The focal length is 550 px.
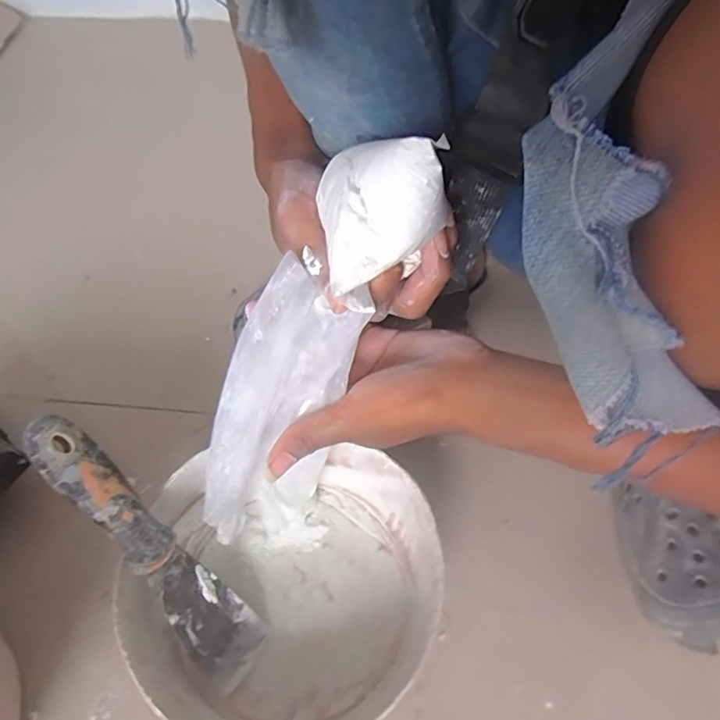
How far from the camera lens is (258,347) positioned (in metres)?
0.32

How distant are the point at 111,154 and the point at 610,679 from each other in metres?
0.82

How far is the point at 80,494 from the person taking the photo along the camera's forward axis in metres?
0.31

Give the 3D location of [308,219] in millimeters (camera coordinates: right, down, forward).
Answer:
(-29, -79, 307)

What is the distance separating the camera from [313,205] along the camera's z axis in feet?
1.01

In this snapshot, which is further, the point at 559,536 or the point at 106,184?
the point at 106,184

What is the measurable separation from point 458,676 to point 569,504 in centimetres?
14.8

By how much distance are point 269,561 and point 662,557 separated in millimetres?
272

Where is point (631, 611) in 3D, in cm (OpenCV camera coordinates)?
(18.8, 17.4, 37.8)

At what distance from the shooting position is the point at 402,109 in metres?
0.28

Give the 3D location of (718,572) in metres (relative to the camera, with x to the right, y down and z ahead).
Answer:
(0.227, 0.134, 0.347)

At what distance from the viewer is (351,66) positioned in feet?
0.83

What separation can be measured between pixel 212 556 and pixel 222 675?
0.08 m

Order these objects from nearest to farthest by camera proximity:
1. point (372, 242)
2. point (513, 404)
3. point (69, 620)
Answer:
point (372, 242), point (513, 404), point (69, 620)

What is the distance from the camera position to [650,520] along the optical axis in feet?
1.25

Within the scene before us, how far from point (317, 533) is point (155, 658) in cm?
13.3

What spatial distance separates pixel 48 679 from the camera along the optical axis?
0.36 m

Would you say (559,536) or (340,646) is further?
(559,536)

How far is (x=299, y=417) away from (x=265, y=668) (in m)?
0.17

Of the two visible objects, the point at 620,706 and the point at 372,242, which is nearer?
the point at 372,242

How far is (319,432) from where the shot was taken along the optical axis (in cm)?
31.7

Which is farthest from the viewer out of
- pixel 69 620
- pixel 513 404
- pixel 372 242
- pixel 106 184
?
pixel 106 184

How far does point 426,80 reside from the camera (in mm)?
268
